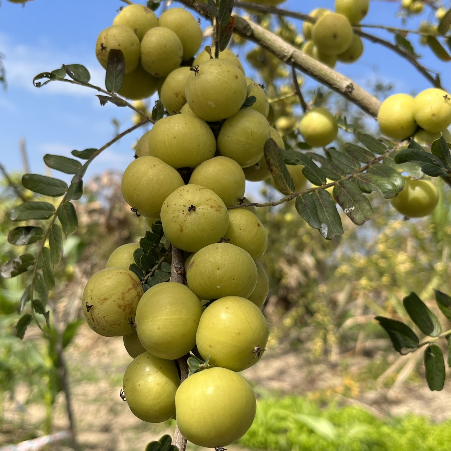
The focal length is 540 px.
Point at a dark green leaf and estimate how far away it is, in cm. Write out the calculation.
Position in the image: (278, 167)
Endpoints: (267, 140), (288, 194)
Apparent size = √((288 - 267)² + (194 - 140)²) = 58 px
Real size ≈ 2.5 cm
Distance from the camera = focal length · real size / apparent size = 540 · 2.5 / 58 = 23.3 cm
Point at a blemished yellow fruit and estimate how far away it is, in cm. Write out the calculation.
Position in the image: (168, 320)
Endpoints: (165, 357), (171, 282)
Apparent size = √((171 - 165)² + (357 - 282)²) = 75 px
Real size ≈ 2.7 cm
Distance from the camera = focal length · real size / apparent size = 540 · 2.7 / 75 = 19.4 cm
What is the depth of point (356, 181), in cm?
24.5
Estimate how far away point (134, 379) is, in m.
0.20
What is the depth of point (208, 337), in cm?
18.7
